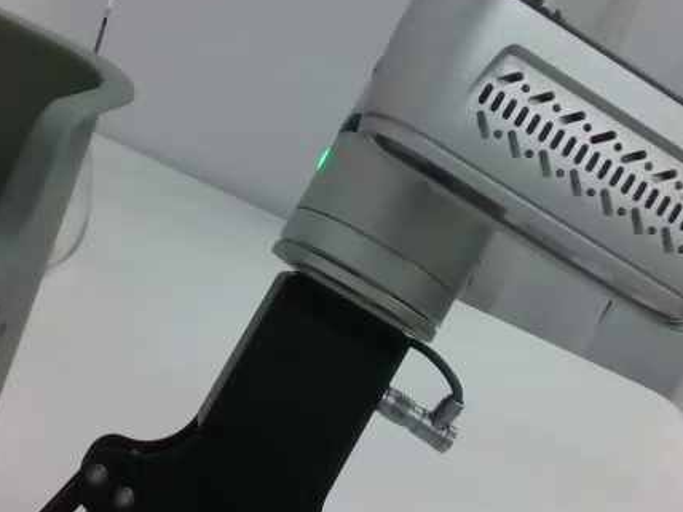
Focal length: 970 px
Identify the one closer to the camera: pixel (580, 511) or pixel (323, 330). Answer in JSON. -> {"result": "pixel (323, 330)"}
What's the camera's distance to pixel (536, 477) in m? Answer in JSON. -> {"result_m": 0.592}
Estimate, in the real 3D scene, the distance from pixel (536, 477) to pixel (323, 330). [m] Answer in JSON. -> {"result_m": 0.348}
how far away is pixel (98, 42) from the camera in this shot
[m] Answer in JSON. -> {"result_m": 0.866}
